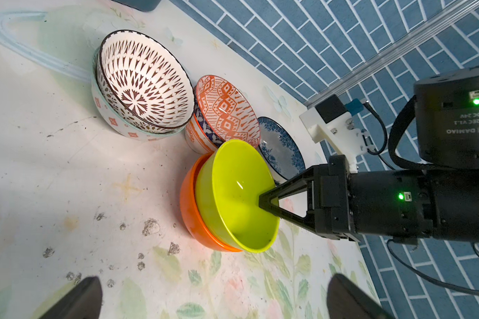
**is the orange bowl at (x=196, y=226) more right than the gripper fingers
[A] Yes
[B] No**
B

**The white lattice bowl at (x=144, y=84): offset from the fingertips, in the hand frame?
[A] 8.8 centimeters right, then 1.8 centimeters up, then 24.0 centimeters forward
[B] 8.8 centimeters left, then 1.8 centimeters up, then 24.0 centimeters forward**
B

**left or right for the green bowl at (x=235, y=177)
[A] left
[B] right**
B

**what's the forward distance to the green bowl at (x=235, y=177) from the fingertips along the tool axis
[A] 35.7 centimeters
[B] 17.9 centimeters**
B

